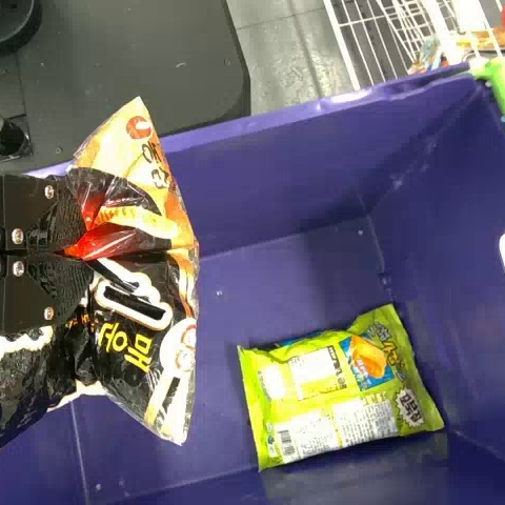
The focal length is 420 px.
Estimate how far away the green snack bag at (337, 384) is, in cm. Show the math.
Real size ≈ 14.7 cm
Edge pixels: (247, 405), (415, 366)
Apparent size = sqrt((415 - 247)^2 + (405 - 366)^2) = 172 px
Distance = focal length * real size / apparent size = 420 * 14.7 / 172 = 35.9 cm
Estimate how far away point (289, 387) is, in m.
0.348
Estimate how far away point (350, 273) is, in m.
0.388
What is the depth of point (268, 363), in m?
0.357
